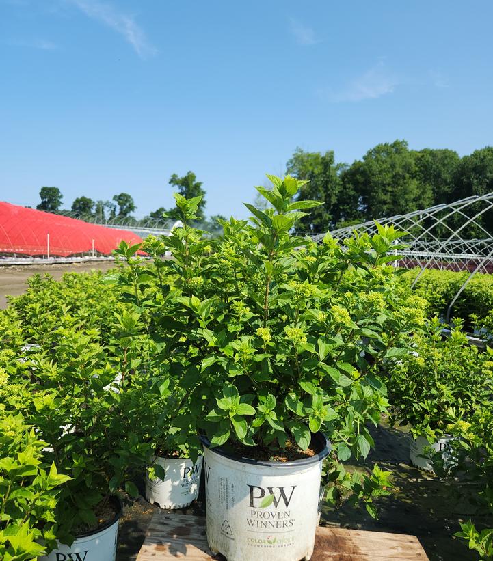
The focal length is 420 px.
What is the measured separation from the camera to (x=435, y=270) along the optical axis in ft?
54.1

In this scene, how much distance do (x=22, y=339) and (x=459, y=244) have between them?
31508mm

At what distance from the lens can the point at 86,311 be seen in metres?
4.46

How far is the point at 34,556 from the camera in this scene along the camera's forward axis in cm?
159

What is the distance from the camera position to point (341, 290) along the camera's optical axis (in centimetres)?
203

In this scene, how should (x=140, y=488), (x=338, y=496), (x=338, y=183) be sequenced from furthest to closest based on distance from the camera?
1. (x=338, y=183)
2. (x=140, y=488)
3. (x=338, y=496)

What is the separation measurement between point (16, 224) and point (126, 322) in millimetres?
28514

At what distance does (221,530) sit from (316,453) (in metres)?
0.55

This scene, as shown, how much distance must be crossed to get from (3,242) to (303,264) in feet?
91.3

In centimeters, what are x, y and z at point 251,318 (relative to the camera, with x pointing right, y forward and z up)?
(2, 185, -17)

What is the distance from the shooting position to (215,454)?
182 cm

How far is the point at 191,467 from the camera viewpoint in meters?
3.18

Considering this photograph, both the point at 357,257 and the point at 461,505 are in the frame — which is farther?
the point at 461,505

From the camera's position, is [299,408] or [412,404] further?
[412,404]

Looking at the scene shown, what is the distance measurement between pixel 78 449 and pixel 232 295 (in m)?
1.23

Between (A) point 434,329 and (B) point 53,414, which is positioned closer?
(B) point 53,414

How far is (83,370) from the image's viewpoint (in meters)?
2.21

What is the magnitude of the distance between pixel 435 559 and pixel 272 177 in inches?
111

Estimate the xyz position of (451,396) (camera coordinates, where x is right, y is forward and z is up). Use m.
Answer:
(1.75, 3.55, -0.99)

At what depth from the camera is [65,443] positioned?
225 cm

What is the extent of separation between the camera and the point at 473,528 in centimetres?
196

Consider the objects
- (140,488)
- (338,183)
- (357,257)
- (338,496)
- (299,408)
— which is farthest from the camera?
(338,183)

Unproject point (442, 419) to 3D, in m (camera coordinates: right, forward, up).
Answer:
(1.77, 3.78, -1.26)
